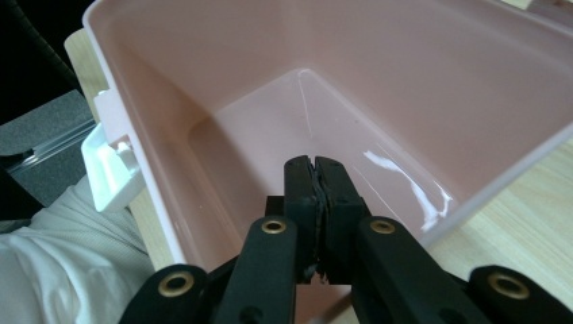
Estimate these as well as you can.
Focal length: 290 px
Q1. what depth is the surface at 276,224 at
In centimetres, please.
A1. 7.3cm.

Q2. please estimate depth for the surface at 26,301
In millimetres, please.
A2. 223mm.

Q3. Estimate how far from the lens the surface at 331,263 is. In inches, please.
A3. 3.1in.

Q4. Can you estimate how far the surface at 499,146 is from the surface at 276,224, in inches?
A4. 6.2in.

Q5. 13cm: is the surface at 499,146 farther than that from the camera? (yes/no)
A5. Yes.

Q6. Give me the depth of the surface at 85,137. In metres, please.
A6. 1.209m.

